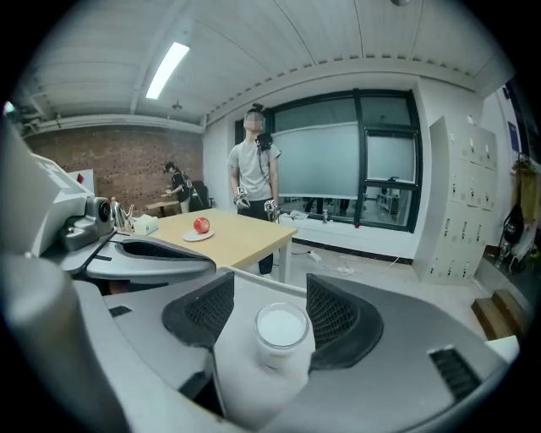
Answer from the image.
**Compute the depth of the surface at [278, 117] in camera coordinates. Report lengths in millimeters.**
roughly 2219 millimeters

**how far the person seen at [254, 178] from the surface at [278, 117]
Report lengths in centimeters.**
roughly 198.9 centimeters

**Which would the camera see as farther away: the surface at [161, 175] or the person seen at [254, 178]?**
the surface at [161, 175]

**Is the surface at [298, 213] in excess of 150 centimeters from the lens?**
yes

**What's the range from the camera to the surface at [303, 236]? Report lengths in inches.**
roughly 78.2 inches

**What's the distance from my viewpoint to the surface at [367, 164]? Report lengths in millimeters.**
roughly 1571 millimeters

